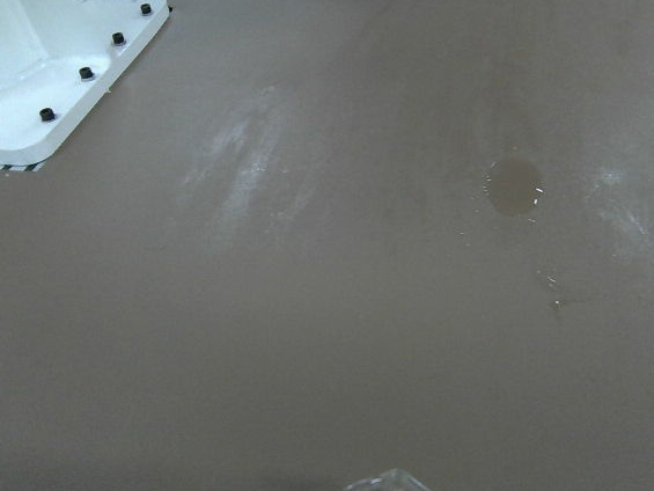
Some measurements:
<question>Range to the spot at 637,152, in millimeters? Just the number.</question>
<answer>350</answer>
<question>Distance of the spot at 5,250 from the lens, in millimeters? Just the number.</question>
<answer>350</answer>
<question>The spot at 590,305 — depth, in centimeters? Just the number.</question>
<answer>27.6</answer>
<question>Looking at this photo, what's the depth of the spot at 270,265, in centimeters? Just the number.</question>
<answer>31.8</answer>
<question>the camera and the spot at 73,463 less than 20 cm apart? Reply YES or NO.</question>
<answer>NO</answer>
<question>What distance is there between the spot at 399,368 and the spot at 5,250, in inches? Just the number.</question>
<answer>10.4</answer>
